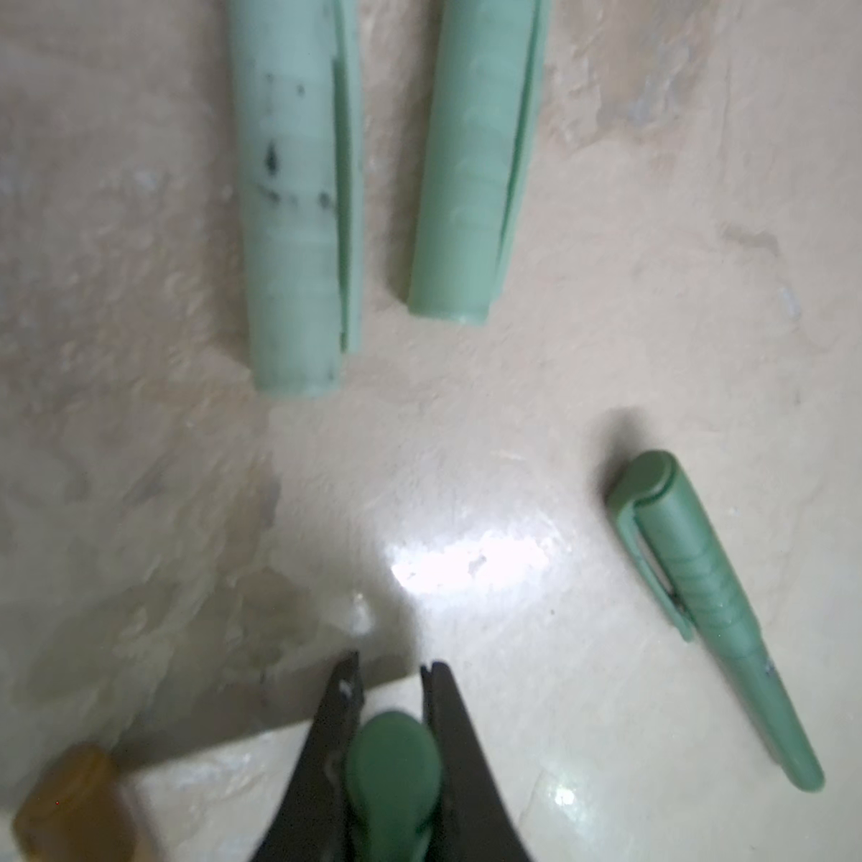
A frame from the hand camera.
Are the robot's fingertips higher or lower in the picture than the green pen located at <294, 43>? lower
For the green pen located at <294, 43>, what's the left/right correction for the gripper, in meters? 0.011 m left
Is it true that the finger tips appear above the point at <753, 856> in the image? yes
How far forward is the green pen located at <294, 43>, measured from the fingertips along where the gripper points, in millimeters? approx. 10 mm
